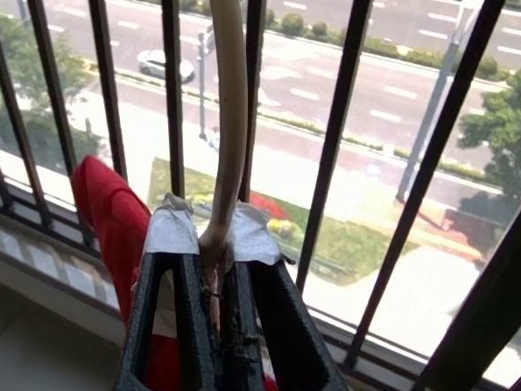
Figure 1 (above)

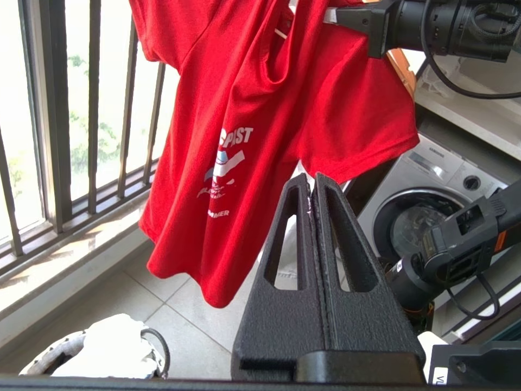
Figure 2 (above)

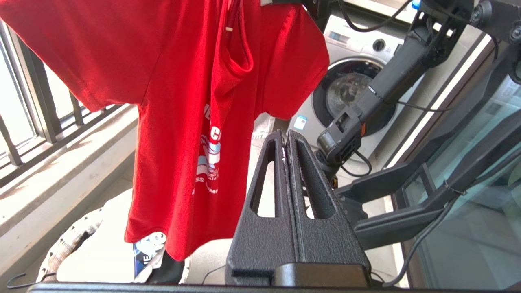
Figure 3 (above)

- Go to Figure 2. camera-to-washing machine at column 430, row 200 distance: 1419 mm.
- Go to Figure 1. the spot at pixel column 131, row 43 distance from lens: 883 mm.
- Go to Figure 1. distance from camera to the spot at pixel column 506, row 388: 1010 mm.
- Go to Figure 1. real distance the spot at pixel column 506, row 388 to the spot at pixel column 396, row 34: 647 mm.
